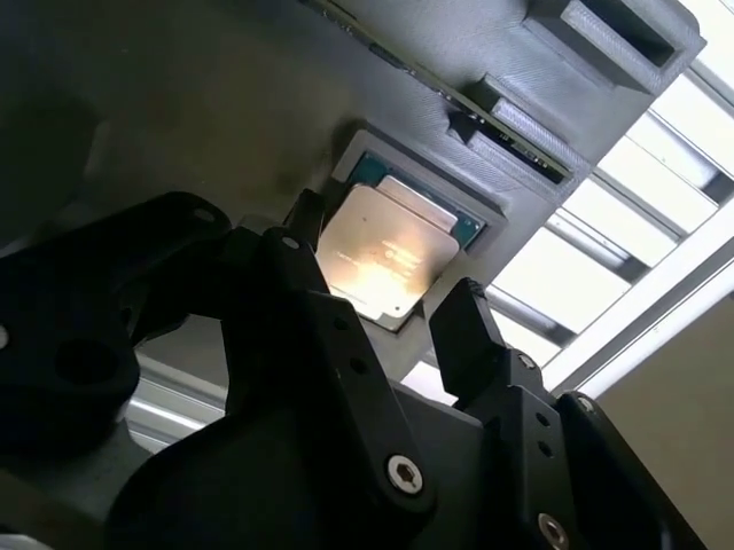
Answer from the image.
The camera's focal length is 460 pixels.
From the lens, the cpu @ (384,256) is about 0.151 meters away.
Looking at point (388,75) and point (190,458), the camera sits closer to point (190,458).
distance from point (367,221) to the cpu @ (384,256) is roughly 0.014 meters
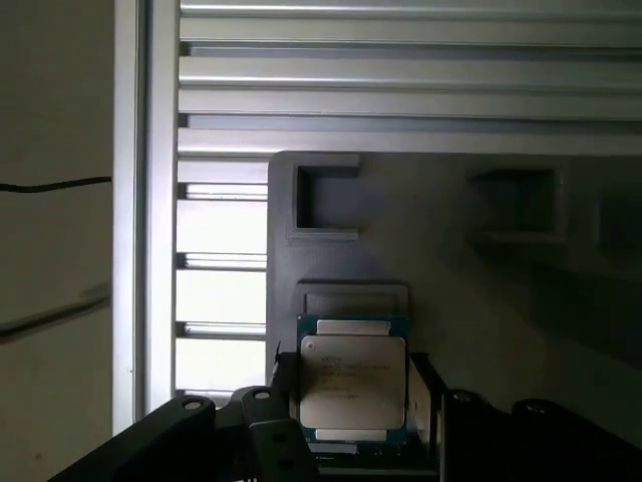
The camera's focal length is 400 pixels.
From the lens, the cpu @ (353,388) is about 0.157 meters away.
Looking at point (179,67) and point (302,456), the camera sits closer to point (302,456).
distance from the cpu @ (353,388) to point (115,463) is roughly 0.096 meters
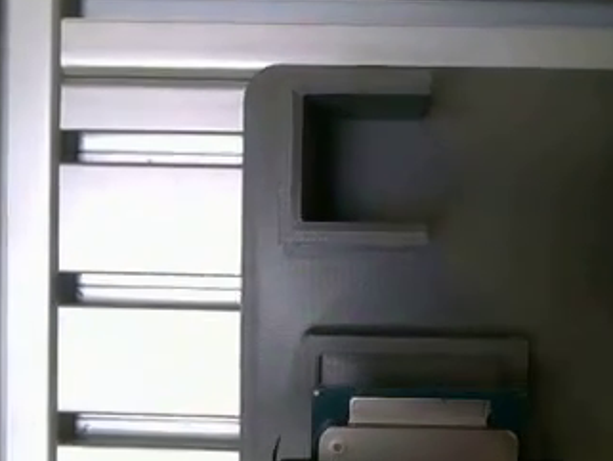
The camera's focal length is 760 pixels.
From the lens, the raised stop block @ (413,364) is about 0.190 meters away.
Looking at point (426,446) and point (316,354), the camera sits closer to point (426,446).
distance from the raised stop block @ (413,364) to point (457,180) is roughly 0.050 meters
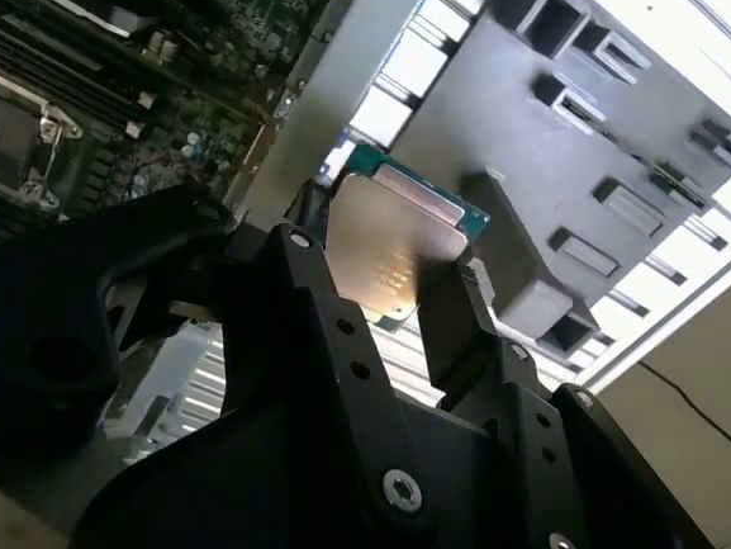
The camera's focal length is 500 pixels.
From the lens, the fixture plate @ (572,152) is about 0.341 meters away.
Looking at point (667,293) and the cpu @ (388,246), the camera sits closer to the cpu @ (388,246).
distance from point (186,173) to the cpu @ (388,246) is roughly 0.223 meters
